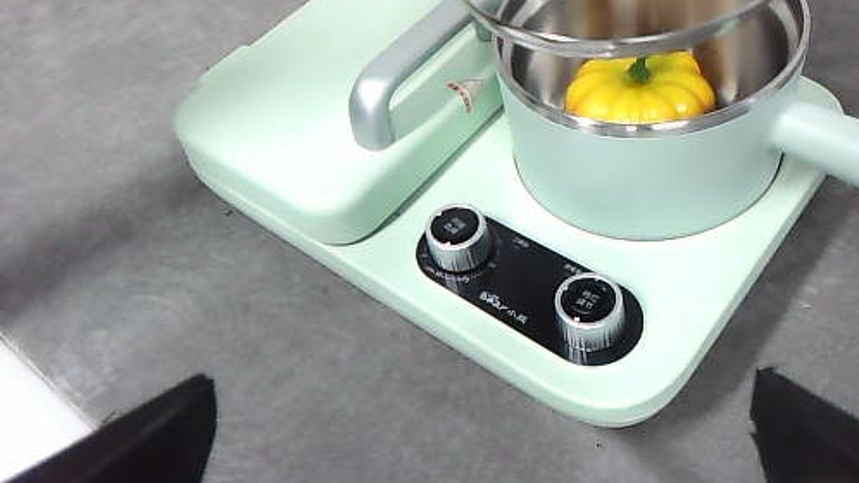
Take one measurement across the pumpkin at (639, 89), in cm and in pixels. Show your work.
True size ≈ 7.7 cm
Endpoints: (565, 96), (709, 84)
Size in the image = √((709 − 565)² + (96 − 84)²) = 144 px
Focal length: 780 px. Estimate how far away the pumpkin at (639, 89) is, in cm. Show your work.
Depth = focal length × true size / size in the image = 780 × 7.7 / 144 = 41.7 cm
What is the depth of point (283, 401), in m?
0.448
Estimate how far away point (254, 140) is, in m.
0.466
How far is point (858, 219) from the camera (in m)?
0.467
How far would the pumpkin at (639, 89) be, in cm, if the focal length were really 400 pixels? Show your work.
Depth = focal length × true size / size in the image = 400 × 7.7 / 144 = 21.4 cm
